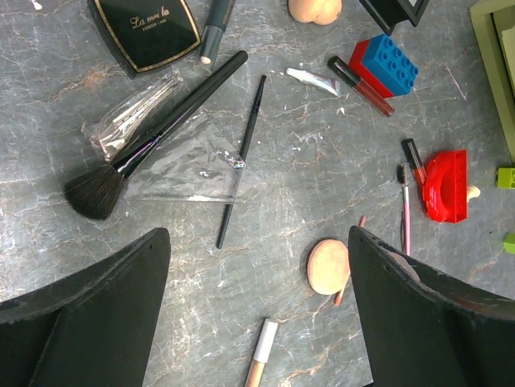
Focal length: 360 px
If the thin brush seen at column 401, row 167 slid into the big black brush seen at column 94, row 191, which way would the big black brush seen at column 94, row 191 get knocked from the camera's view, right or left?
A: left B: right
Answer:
A
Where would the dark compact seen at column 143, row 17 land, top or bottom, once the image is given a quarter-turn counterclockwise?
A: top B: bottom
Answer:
B
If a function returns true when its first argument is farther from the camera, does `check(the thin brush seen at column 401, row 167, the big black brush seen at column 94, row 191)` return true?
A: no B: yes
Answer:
B
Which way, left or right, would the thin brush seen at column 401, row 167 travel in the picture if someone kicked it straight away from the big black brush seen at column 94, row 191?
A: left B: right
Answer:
B
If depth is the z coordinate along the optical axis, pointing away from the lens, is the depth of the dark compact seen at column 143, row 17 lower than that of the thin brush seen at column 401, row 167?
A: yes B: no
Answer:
A
